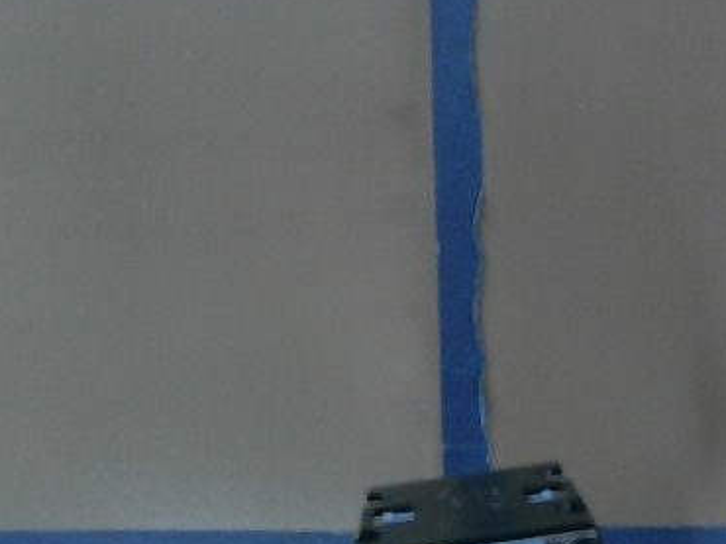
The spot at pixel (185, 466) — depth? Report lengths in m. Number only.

0.195

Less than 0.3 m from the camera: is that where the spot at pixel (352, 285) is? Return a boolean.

true

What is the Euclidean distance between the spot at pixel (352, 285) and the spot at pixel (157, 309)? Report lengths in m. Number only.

0.042

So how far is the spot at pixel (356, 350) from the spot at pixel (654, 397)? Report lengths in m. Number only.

0.061

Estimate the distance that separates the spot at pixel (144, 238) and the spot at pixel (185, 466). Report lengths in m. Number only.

0.049

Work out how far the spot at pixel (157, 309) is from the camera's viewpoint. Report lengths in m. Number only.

0.196

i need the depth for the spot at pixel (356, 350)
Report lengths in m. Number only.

0.189

